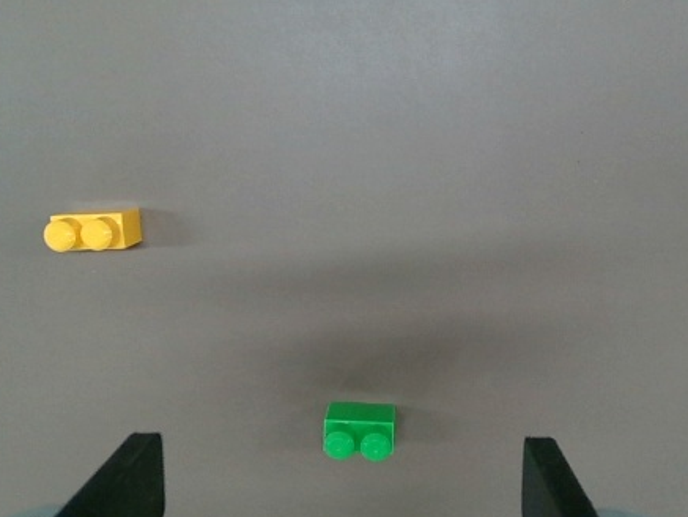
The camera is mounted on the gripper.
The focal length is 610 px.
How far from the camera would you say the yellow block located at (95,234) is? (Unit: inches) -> 19.9 in
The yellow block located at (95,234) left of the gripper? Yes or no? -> yes
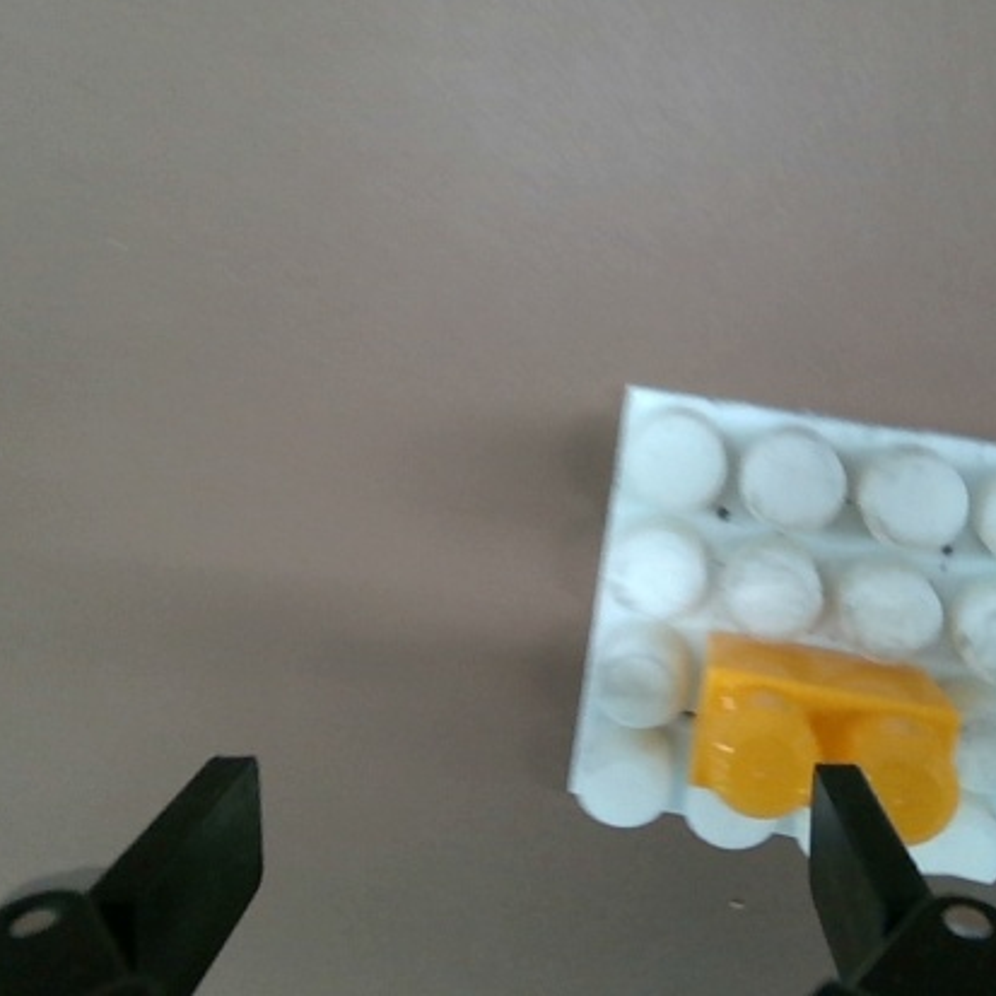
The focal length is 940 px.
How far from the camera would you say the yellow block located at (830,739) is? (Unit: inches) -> 8.9 in
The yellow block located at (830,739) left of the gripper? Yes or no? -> no
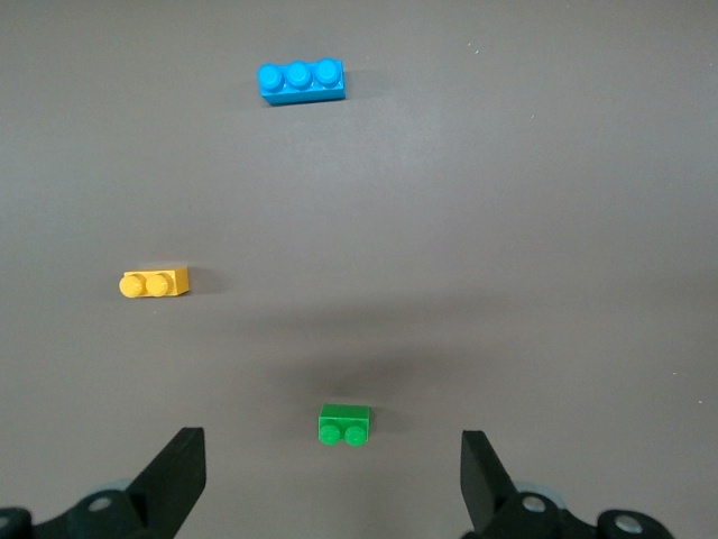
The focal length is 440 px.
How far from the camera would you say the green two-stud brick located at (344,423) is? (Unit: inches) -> 21.1 in
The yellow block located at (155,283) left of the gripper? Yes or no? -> yes
